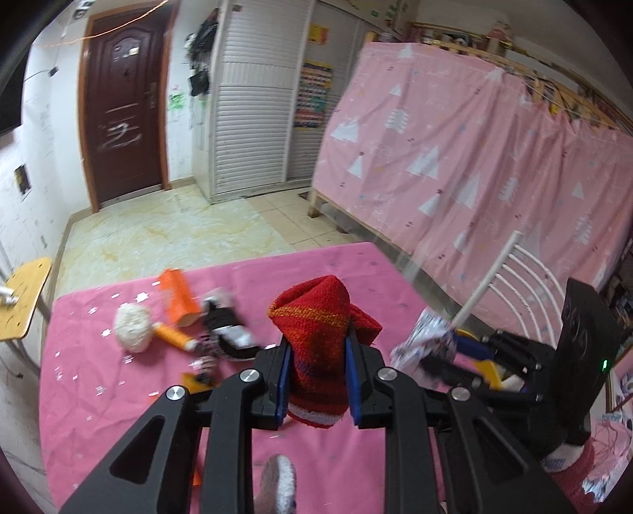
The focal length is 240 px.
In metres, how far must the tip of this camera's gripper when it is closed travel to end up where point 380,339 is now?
0.190

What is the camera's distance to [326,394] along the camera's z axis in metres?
0.095

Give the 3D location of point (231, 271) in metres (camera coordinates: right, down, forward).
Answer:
(-0.125, 0.003, 0.338)

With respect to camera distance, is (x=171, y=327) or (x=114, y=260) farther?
(x=114, y=260)

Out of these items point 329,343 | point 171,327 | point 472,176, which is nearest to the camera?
point 329,343

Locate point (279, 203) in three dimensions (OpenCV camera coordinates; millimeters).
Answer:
(-346, -589, 2105)

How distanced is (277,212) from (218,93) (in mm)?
1124

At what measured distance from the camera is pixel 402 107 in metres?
1.189

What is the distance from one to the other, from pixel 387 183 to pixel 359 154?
0.921ft

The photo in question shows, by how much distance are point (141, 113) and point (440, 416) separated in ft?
8.612

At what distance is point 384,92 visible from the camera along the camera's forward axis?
1.224 metres

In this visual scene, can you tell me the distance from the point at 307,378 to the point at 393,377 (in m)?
0.036

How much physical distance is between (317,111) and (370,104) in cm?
90.0

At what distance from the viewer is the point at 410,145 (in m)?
1.246

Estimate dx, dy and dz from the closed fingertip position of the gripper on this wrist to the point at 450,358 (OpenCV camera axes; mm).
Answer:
(104, 35, 31)

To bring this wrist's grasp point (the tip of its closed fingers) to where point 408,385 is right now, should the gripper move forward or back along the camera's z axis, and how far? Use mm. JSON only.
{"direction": "back", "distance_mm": 60}

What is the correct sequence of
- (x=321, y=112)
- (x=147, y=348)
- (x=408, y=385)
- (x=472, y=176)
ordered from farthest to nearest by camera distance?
(x=321, y=112), (x=472, y=176), (x=147, y=348), (x=408, y=385)

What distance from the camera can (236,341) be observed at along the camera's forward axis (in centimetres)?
22.4

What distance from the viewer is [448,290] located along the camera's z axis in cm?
123.3

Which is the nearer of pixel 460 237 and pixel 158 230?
pixel 460 237

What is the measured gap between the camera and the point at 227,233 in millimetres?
1667

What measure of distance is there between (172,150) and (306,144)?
4.424 ft

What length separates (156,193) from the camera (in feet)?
6.464

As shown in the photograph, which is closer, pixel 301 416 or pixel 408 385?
pixel 408 385

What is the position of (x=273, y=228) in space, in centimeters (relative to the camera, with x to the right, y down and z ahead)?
(-33.7, -31.1, 179.8)

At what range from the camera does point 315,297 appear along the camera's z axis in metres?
0.110

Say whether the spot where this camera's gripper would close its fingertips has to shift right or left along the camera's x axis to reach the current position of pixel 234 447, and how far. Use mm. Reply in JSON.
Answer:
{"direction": "left", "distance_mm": 21}
